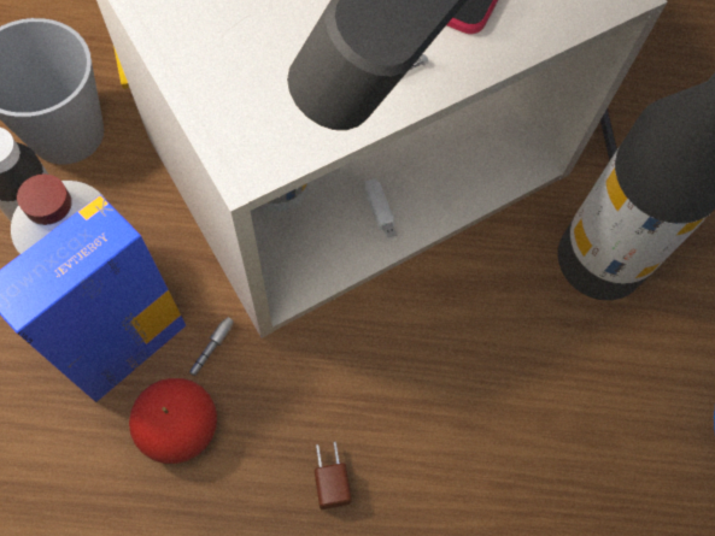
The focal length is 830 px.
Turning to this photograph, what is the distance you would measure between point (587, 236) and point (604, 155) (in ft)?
0.470

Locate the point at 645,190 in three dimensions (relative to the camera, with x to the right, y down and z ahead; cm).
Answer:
(18.4, -4.9, 51.6)

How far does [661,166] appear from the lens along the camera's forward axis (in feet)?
1.626

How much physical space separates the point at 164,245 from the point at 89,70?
0.145m

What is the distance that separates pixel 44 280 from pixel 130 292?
0.218 feet

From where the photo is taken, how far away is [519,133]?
716 millimetres

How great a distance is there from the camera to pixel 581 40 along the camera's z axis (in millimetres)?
491

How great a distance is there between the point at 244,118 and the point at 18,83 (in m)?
0.308

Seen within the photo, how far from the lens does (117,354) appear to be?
1.941 ft

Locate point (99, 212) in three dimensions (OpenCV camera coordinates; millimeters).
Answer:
(-152, -33, 496)

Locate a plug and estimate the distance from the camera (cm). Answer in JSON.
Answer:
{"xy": [332, 483], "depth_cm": 58.2}

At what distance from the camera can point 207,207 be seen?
1.770 feet

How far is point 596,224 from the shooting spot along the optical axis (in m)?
0.592

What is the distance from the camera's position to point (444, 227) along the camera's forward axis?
0.679 metres

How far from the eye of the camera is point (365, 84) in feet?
0.710

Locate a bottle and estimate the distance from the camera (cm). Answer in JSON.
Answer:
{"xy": [678, 164], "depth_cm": 48.8}
